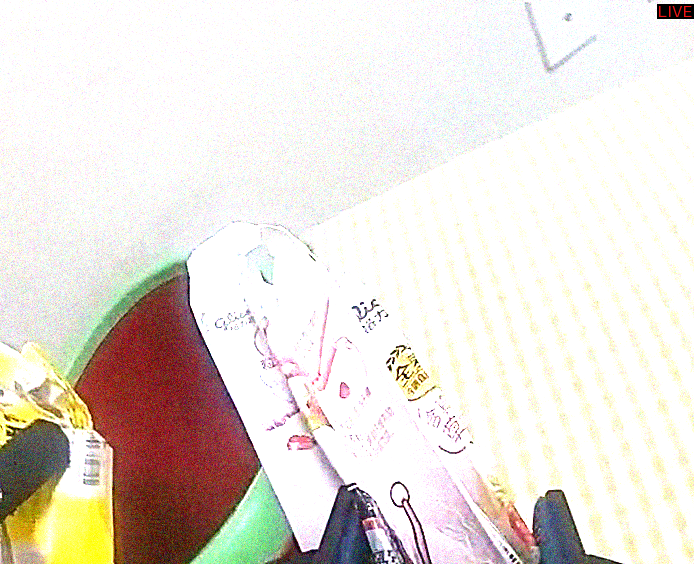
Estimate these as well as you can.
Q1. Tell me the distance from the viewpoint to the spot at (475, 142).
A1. The distance from the camera to the spot at (475, 142) is 64.6 cm.

